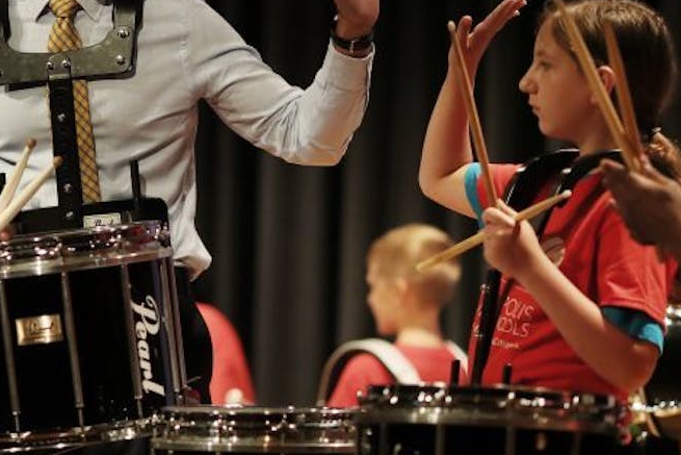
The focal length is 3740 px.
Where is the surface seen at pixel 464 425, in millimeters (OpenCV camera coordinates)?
(172, 274, 5217)

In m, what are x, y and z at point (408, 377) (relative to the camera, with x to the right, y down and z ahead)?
(0.18, 0.40, 9.99)

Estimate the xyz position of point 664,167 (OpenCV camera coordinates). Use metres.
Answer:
(0.53, -0.10, 6.12)

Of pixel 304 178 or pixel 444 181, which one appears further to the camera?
pixel 304 178

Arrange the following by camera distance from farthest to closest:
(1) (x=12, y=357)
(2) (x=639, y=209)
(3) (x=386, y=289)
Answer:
(3) (x=386, y=289), (1) (x=12, y=357), (2) (x=639, y=209)

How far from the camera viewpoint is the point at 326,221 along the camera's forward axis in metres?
12.2

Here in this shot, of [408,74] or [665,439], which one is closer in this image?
[665,439]

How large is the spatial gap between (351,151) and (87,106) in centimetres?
516

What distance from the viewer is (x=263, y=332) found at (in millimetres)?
12150

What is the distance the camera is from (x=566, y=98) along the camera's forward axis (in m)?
6.22

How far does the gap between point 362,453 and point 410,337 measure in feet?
17.3

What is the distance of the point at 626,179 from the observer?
497cm

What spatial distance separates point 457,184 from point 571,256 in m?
0.86

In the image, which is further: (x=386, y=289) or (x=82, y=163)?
(x=386, y=289)

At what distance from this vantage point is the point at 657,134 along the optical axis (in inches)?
246

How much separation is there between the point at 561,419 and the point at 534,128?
6.34 metres

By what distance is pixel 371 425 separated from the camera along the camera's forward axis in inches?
213

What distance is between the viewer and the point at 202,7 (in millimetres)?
7145

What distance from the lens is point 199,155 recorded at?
12481 millimetres

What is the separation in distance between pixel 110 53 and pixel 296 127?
377mm

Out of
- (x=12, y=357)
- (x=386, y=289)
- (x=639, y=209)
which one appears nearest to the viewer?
(x=639, y=209)

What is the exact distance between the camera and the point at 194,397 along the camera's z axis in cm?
660

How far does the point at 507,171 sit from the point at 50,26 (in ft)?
3.02
